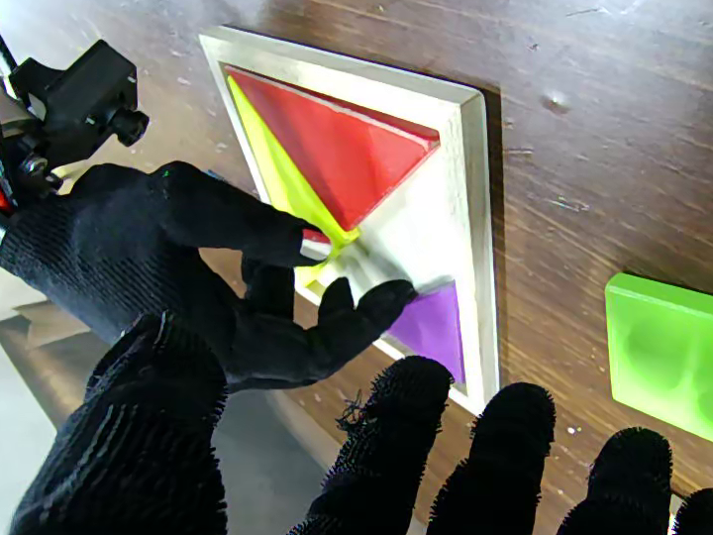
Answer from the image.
The spot at pixel (257, 284) or the spot at pixel (397, 366), which one's closer?
The spot at pixel (397, 366)
Tell which is farther away: the spot at pixel (295, 499) or the spot at pixel (566, 87).
The spot at pixel (295, 499)
Depth estimate for the spot at pixel (609, 333), please. Use cm.
16.2 centimeters
